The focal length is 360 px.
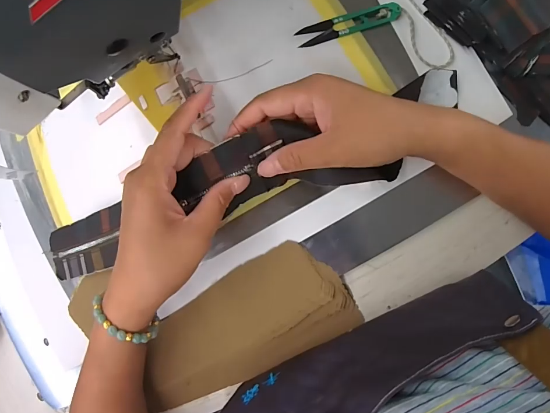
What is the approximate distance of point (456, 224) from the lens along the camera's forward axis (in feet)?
1.027

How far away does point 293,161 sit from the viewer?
249mm

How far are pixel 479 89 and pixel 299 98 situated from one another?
193 millimetres

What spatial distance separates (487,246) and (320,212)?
0.171 m

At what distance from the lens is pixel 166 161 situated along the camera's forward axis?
222 millimetres

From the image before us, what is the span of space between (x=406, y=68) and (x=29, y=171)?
40.9 centimetres

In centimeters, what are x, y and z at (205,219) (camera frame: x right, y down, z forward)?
(-4.8, 0.9, 24.5)

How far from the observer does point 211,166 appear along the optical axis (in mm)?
259

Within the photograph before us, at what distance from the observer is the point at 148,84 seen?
291mm

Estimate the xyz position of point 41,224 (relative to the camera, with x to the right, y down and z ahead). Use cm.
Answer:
(-25.6, 1.8, 33.0)

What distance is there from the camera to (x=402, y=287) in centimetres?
31.0

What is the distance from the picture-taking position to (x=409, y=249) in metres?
0.315

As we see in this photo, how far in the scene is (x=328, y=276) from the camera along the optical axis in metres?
0.304

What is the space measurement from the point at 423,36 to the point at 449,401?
31.7 cm

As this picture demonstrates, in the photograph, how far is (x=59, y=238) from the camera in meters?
0.329

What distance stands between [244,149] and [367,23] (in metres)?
0.178

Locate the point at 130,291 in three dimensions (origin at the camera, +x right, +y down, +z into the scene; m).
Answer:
(-0.101, 0.057, 0.230)

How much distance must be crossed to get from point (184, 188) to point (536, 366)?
0.269m
